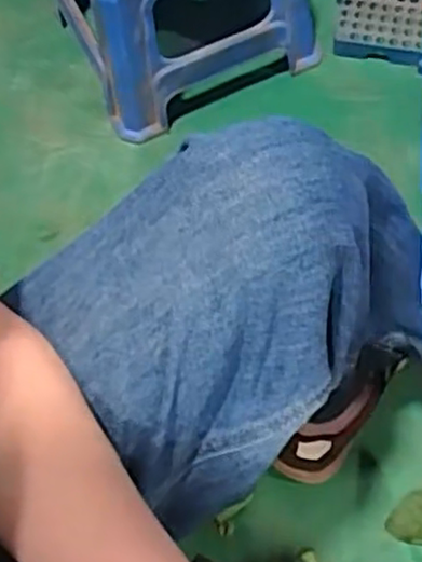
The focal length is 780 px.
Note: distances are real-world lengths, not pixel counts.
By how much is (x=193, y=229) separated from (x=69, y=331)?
8.8 centimetres

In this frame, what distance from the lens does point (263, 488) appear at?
79.0 centimetres

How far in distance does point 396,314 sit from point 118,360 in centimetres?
25.3

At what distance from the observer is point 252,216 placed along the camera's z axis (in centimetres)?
35.3

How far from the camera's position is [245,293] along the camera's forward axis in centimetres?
36.3

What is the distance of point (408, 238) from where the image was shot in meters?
0.479

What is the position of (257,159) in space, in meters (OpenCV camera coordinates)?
(0.021, -0.056, 0.356)

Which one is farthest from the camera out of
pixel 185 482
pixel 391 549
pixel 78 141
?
pixel 78 141

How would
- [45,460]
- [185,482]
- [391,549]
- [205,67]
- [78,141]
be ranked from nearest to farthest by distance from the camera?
[45,460] → [185,482] → [391,549] → [205,67] → [78,141]

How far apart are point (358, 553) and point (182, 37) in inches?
26.67

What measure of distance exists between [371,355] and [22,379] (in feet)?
1.057

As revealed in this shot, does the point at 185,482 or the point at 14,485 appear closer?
the point at 14,485

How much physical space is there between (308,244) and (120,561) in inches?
6.35

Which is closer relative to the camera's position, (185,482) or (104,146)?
(185,482)

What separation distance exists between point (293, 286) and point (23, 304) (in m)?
0.147

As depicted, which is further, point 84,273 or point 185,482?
point 185,482

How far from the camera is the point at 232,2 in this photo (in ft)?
3.408

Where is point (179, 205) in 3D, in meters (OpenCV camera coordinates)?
(-0.015, -0.036, 0.366)

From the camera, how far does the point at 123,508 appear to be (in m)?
0.367

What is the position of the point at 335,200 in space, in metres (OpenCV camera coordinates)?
(0.059, -0.038, 0.365)

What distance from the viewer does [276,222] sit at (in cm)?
35.2

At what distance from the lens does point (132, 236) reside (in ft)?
1.240

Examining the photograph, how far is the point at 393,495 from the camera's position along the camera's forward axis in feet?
2.524
